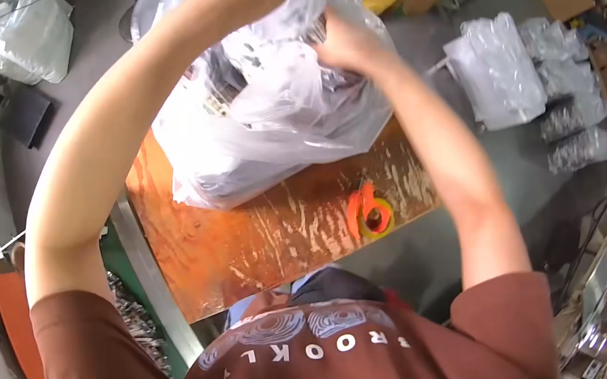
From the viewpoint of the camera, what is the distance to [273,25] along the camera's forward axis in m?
0.35

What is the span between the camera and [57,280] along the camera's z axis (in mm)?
132

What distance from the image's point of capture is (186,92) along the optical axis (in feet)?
1.45

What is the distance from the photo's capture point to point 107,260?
0.67 meters

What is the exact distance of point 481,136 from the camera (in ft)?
6.03

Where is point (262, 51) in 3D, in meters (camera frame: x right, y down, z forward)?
(-0.054, -0.199, 0.380)

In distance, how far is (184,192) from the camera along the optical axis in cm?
69.4

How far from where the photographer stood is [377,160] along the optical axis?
848 mm

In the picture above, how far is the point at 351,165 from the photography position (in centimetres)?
82.9

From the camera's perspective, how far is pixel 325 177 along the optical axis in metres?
0.81

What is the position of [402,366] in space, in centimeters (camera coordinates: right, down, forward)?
(8.3, 13.8, 19.0)

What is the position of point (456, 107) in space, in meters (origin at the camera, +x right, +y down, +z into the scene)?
(1.058, -0.579, 1.745)

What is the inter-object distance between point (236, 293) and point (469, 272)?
2.083 feet
